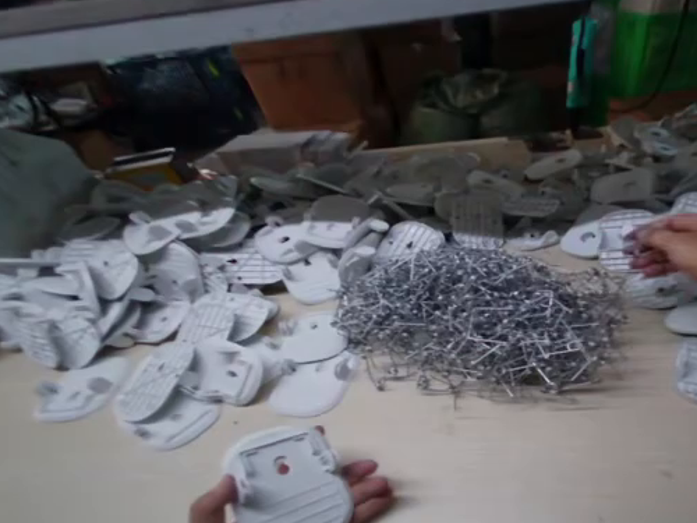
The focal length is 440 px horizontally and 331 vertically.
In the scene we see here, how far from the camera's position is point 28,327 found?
68.5 cm

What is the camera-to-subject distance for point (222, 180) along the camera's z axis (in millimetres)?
869

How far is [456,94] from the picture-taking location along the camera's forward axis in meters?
2.372

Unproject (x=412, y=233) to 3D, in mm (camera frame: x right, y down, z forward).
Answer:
(99, -54, 672)

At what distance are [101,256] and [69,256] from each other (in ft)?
0.214

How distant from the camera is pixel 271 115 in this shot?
283.6cm

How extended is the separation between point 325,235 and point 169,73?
12.342 ft

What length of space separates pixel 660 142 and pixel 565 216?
0.359 metres

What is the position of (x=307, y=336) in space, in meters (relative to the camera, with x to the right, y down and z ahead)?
(-0.052, 0.136, 0.609)

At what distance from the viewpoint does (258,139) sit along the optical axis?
1189 mm

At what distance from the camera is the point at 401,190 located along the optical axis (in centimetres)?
85.5

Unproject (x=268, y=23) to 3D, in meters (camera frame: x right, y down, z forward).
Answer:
(-0.055, -0.246, 0.420)

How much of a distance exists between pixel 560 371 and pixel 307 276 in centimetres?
41.5

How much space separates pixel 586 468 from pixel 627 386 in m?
0.122

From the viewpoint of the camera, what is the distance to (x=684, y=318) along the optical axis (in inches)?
17.75

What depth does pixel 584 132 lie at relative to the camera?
3.444 feet

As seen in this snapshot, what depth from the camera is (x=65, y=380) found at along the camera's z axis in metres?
0.644
